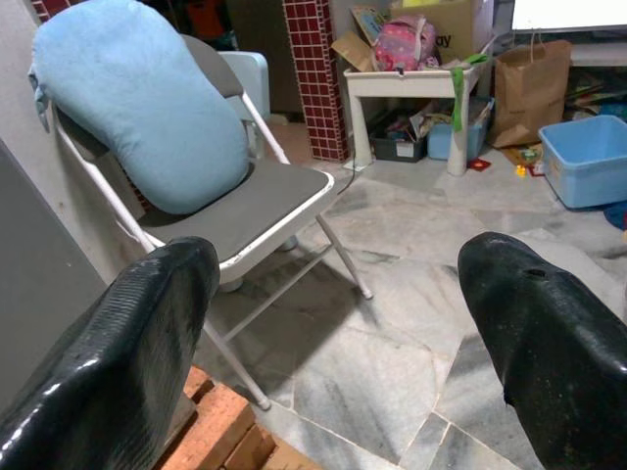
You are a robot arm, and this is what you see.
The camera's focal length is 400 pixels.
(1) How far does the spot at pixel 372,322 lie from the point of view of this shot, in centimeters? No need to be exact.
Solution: 110
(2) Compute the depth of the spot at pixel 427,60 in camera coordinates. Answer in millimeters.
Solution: 1436
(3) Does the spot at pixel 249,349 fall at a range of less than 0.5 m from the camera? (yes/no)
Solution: No.
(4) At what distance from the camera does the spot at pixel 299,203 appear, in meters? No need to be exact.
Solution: 0.86
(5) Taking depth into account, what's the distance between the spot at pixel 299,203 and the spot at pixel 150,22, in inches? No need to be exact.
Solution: 20
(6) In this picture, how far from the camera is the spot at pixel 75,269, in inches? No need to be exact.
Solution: 19
